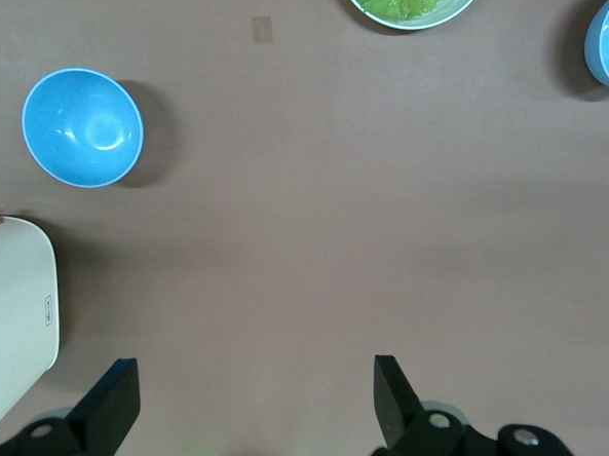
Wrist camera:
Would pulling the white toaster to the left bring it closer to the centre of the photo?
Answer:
no
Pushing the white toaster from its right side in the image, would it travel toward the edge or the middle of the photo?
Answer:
the edge
